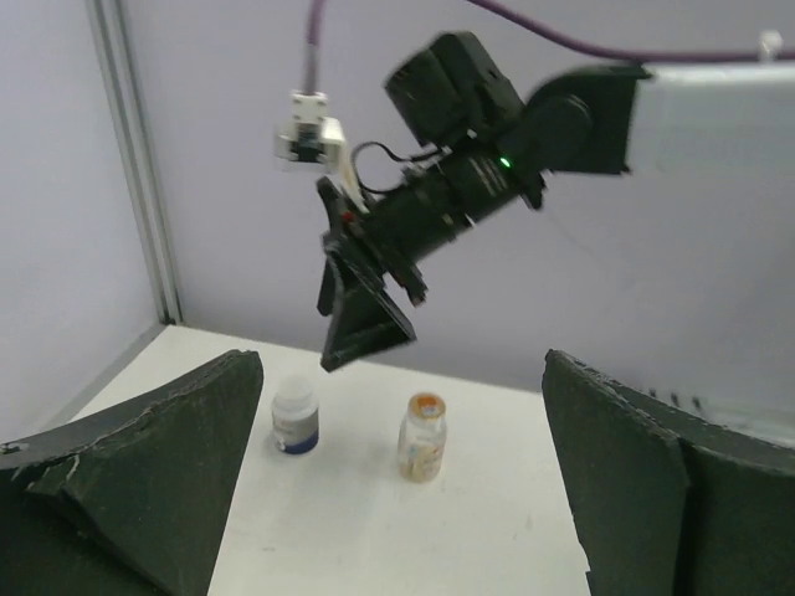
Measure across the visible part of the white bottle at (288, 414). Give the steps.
True size ~ 4.8 cm
Edge pixels: (272, 414), (318, 414)
Size in pixels = 318 - 272 = 46 px
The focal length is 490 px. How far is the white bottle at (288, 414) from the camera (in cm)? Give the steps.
Distance from the camera = focal length * true size / size in pixels = 490 * 4.8 / 46 = 51.1 cm
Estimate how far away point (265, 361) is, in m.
0.675
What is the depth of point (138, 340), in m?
0.707
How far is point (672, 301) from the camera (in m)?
0.613
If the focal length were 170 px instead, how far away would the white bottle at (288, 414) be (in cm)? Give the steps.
Distance from the camera = focal length * true size / size in pixels = 170 * 4.8 / 46 = 17.7 cm
